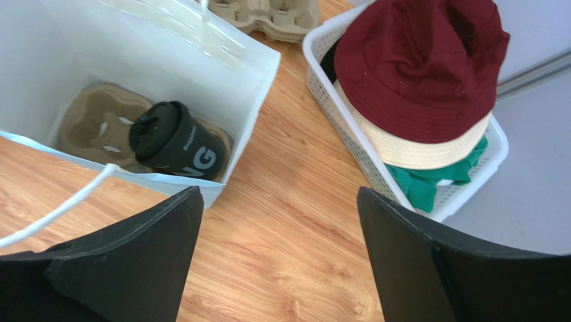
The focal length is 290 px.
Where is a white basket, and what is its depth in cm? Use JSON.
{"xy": [452, 194], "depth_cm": 45.8}
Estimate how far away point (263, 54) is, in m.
0.225
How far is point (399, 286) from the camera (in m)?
0.099
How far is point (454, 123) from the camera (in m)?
0.387
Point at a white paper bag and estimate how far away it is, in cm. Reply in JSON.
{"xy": [141, 45], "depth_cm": 28.6}
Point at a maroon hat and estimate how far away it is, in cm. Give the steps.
Location: (421, 49)
Edge pixels: (336, 71), (498, 71)
Apparent size = 498 - 336 = 162 px
Real size ~ 21.3 cm
Distance = focal length * real size / apparent size = 290 * 21.3 / 162 = 38.1 cm
